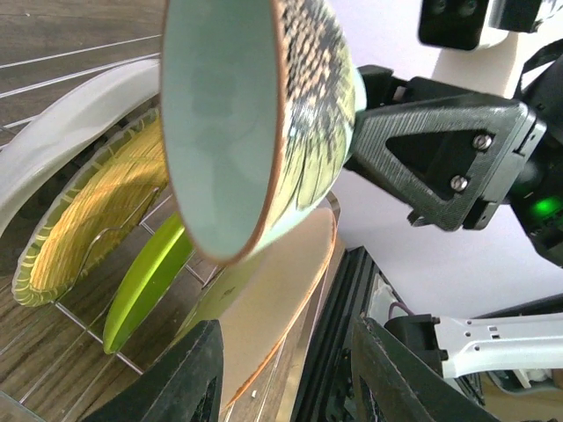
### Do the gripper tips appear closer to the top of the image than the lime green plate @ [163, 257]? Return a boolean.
False.

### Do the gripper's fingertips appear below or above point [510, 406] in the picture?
In the picture, the gripper's fingertips are above point [510, 406].

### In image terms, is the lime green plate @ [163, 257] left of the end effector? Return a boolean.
true

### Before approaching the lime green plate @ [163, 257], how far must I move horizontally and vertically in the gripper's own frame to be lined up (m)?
Move 0.075 meters to the left and 0.041 meters down.

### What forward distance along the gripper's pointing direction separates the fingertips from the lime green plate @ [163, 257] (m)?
0.108 meters in the pointing direction.

